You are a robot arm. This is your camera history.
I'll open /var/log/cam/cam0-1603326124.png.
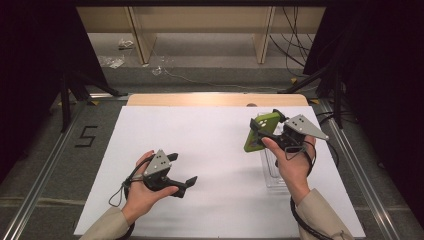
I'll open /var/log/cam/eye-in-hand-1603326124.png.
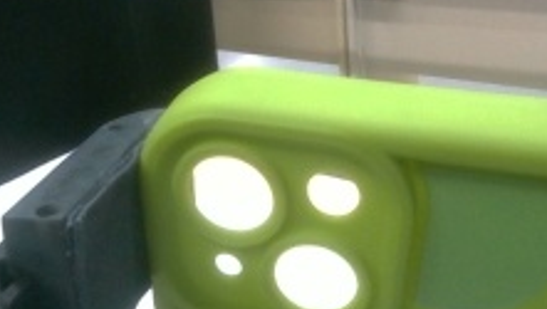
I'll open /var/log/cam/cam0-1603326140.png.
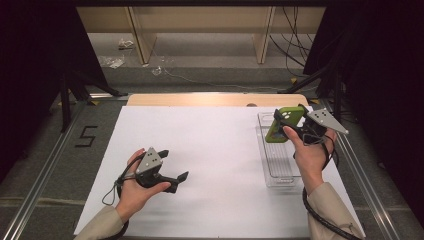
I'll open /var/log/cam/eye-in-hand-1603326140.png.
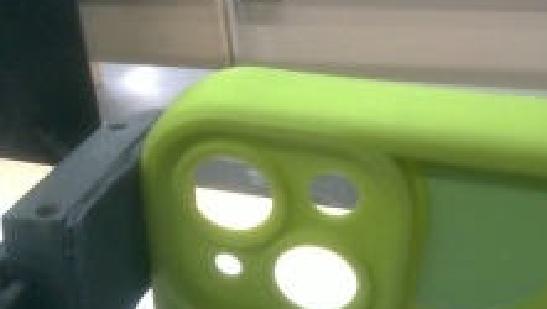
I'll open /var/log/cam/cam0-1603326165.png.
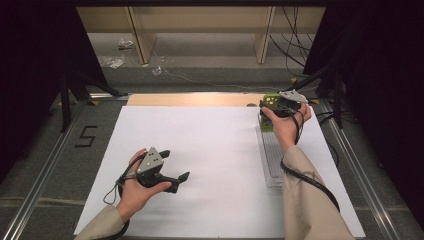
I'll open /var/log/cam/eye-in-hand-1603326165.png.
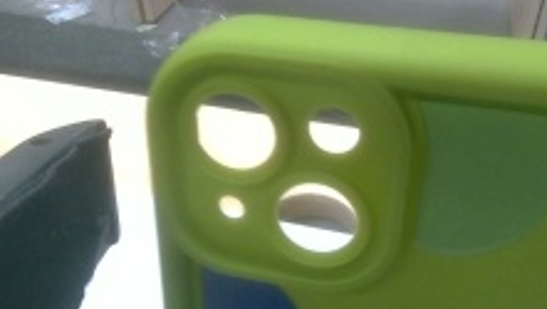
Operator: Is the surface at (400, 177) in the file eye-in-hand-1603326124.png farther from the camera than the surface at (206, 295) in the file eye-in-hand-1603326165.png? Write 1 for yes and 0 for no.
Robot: 0
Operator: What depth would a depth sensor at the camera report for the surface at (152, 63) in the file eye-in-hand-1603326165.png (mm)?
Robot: 1580 mm.
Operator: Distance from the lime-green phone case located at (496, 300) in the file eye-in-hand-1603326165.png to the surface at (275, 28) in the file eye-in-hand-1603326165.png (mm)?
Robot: 54 mm.
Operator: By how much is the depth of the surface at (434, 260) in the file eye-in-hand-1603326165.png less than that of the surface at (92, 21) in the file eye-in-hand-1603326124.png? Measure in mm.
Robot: 1449 mm.
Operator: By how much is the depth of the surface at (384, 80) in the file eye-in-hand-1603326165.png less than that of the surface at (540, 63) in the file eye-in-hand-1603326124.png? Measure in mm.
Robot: 1419 mm.
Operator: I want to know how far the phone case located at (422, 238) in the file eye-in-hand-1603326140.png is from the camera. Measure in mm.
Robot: 77 mm.
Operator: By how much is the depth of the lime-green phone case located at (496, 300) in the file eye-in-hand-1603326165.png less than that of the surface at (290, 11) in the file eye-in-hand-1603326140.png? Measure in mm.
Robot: 1596 mm.
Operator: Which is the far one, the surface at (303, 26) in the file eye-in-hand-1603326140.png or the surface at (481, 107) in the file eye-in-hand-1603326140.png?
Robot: The surface at (303, 26) in the file eye-in-hand-1603326140.png.
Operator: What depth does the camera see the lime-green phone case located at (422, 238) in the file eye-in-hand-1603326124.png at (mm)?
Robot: 77 mm.
